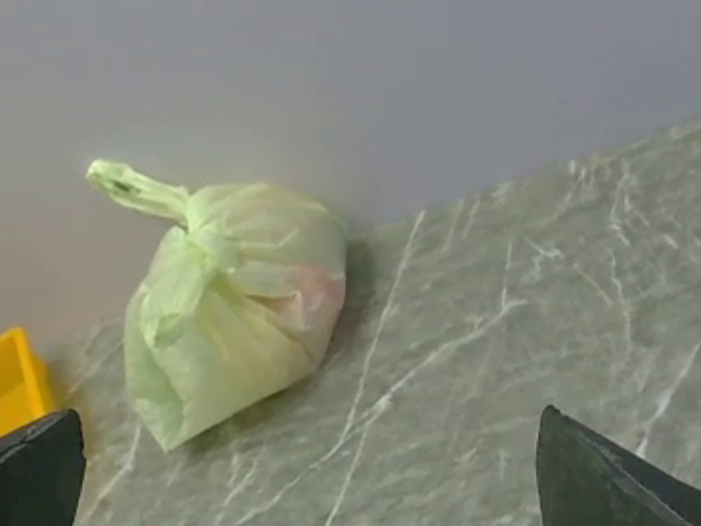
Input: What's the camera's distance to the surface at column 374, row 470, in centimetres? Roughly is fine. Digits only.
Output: 60
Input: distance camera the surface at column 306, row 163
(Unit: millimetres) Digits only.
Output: 838
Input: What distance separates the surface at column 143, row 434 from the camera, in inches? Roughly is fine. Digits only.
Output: 30
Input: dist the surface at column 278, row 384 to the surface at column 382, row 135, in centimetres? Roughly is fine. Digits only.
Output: 28
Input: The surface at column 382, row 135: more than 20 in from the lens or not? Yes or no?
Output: yes
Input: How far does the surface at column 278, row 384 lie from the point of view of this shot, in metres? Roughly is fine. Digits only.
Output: 0.70
